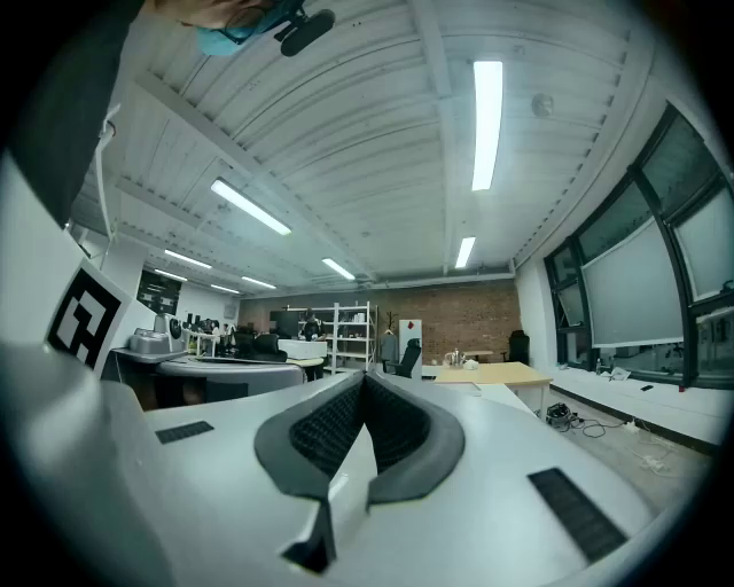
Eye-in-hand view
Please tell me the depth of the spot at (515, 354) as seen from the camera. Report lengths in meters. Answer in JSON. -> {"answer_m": 3.187}
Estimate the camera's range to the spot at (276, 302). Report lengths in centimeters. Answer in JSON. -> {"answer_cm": 653.6}
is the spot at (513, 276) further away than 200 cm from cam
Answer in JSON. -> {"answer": true}
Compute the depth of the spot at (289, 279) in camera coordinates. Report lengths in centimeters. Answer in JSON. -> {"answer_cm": 554.4}
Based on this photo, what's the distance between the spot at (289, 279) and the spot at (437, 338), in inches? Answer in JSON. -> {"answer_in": 193.4}
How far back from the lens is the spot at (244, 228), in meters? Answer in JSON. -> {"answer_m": 2.765}
